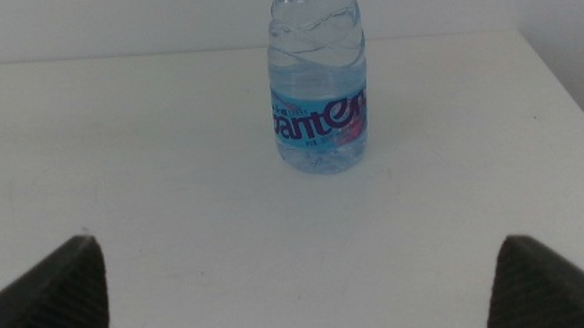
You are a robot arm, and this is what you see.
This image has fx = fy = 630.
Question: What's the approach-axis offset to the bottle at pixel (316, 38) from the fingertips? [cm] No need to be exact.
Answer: 28

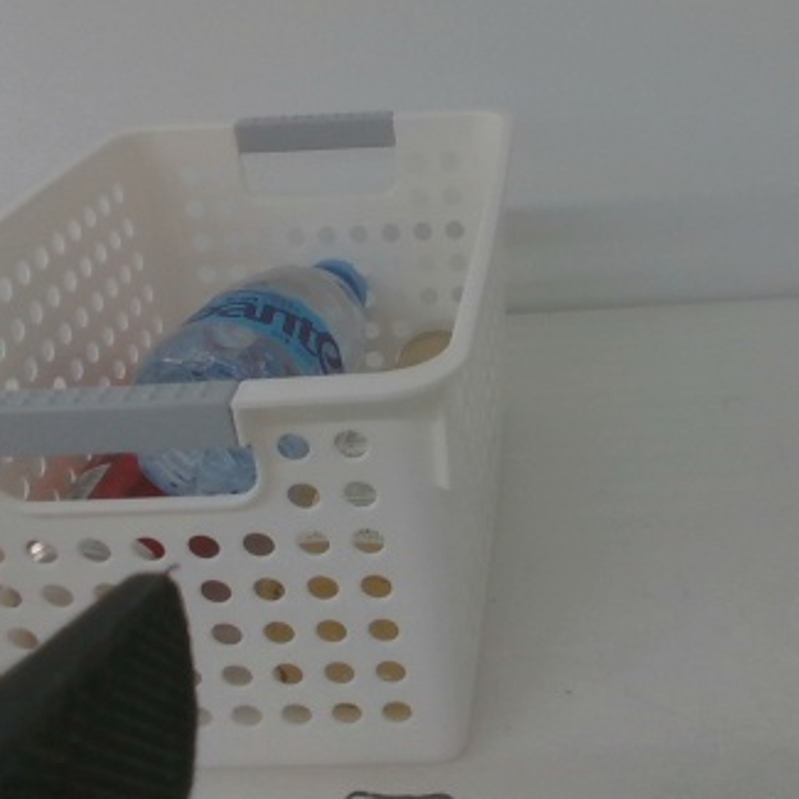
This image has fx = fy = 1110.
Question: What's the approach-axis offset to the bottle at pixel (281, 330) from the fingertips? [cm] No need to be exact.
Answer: 26

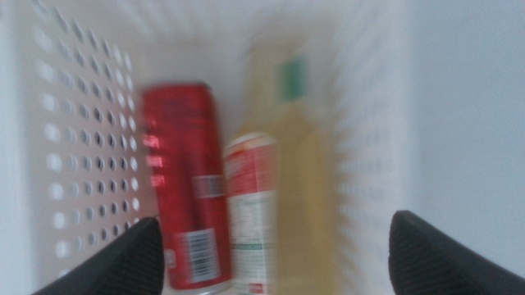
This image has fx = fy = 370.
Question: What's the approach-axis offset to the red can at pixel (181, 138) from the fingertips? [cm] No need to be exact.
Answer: 13

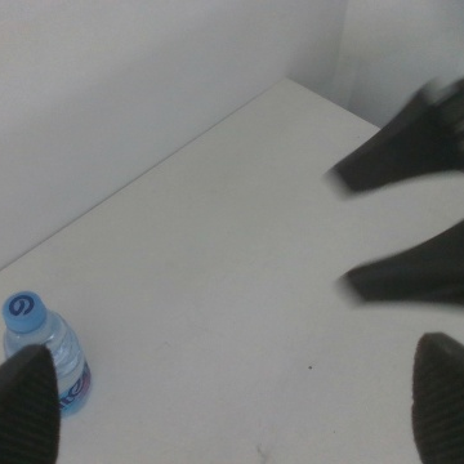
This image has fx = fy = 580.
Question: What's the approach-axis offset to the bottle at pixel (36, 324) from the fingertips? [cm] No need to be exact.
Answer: 31

